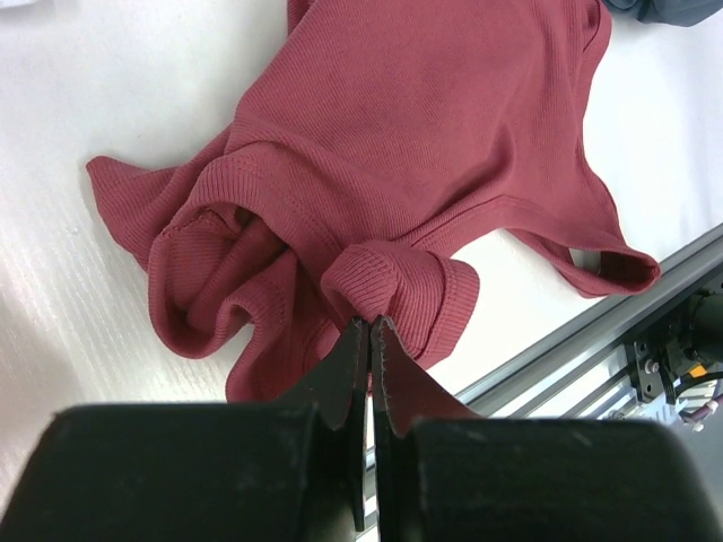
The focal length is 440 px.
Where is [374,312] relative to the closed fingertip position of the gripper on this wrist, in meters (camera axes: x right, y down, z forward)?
(0.001, -0.005, 0.000)

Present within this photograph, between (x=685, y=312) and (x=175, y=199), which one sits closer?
(x=175, y=199)

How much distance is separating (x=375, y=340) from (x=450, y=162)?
14.0 cm

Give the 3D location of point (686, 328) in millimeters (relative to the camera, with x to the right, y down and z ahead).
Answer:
(290, 51, 397)

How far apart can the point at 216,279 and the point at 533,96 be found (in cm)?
21.3

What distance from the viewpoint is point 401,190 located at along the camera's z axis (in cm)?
21.0

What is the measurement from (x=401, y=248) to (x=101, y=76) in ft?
0.468

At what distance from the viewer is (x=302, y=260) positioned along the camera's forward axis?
0.189 meters

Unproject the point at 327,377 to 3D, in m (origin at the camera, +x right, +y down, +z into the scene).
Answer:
(-0.009, 0.022, 0.094)

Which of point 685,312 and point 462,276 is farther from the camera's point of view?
point 685,312

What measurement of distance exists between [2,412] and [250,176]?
0.137 metres

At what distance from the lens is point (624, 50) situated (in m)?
0.342

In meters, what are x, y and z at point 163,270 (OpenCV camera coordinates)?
(-0.078, 0.000, 0.167)

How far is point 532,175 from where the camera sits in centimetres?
28.2

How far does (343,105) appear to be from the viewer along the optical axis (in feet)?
0.655

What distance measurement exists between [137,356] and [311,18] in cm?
16.7

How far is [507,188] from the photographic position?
262mm

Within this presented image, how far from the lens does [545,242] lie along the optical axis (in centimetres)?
29.8

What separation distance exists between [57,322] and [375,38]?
7.34 inches

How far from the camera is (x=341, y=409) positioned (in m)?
0.075

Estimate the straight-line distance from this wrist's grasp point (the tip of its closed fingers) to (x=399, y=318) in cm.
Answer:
1.3

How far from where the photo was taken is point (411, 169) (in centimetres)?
21.5

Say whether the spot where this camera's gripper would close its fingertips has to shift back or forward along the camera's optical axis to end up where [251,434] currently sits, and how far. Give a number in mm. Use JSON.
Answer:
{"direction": "back", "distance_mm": 116}

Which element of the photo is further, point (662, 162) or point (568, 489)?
point (662, 162)

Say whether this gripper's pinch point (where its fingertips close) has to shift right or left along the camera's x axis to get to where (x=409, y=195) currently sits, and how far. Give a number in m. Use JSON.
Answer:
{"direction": "right", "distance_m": 0.019}

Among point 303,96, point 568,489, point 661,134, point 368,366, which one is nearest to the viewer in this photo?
point 568,489

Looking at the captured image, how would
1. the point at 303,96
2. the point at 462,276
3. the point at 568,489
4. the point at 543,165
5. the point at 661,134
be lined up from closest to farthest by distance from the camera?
the point at 568,489
the point at 462,276
the point at 303,96
the point at 543,165
the point at 661,134
